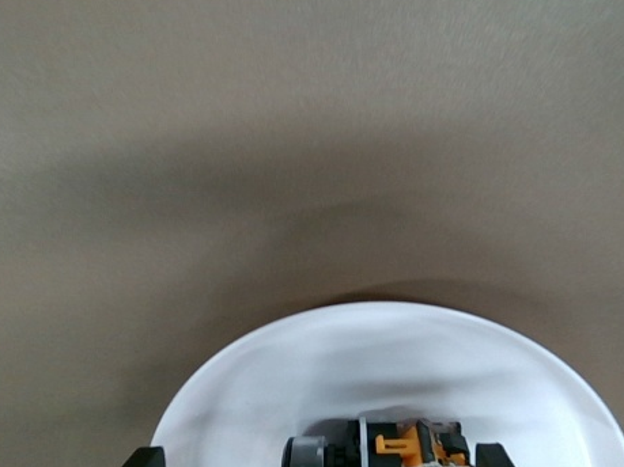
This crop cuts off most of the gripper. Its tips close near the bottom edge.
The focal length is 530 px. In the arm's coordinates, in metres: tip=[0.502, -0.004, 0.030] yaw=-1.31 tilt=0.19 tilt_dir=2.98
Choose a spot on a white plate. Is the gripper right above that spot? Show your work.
White plate: pixel (322, 367)
Where the gripper would land: (332, 397)
Gap right in the picture ~ -0.003 m
Gap up in the picture ~ 0.013 m
Picture right, in the arm's axes = (cos(yaw), sin(yaw)) = (cos(-1.31), sin(-1.31)) = (0.258, -0.966)
Picture up, in the arm's axes = (-sin(yaw), cos(yaw)) = (0.966, 0.258)
Move = gap right * picture right + gap up * picture up = -0.003 * (0.258, -0.966) + 0.013 * (0.966, 0.258) = (0.012, 0.006) m
Goal = tip + move = (0.502, -0.004) + (0.012, 0.006) = (0.514, 0.002) m
Distance to move = sqrt(0.012**2 + 0.006**2) = 0.013 m
Lined up (within 0.02 m)? 0.013 < 0.02, so yes
